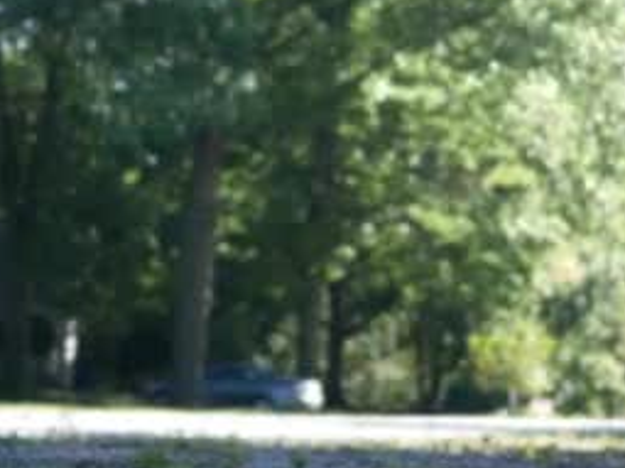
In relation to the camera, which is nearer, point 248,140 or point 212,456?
point 212,456

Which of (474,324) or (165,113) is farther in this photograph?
(474,324)

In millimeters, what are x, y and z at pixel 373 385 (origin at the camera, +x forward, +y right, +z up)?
(58950, 2077, -5150)

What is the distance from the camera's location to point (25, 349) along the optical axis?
3728 cm

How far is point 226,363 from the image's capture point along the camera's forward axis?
51.0 m

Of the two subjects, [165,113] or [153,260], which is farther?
[153,260]

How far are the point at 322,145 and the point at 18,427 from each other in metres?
27.4

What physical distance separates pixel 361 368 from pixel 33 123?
77.6 feet

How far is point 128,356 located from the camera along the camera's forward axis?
176ft

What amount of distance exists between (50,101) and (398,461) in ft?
81.1

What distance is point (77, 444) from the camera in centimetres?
1197

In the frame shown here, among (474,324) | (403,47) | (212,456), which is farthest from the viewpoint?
(474,324)

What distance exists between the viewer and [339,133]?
39.2 metres

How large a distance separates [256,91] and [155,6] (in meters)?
3.06

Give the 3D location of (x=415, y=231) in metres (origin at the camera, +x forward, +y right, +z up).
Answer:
(43.50, 2.58, 0.06)

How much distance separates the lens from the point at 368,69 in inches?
1354

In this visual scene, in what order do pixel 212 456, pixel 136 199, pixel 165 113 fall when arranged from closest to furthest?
pixel 212 456
pixel 165 113
pixel 136 199

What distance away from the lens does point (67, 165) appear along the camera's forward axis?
123 feet

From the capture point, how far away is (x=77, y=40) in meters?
28.8

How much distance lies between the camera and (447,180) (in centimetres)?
3947

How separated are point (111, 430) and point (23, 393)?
70.9ft

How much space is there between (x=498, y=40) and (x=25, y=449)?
2246 centimetres

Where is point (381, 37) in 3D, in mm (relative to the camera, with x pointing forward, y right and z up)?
(34337, 1356, 3872)
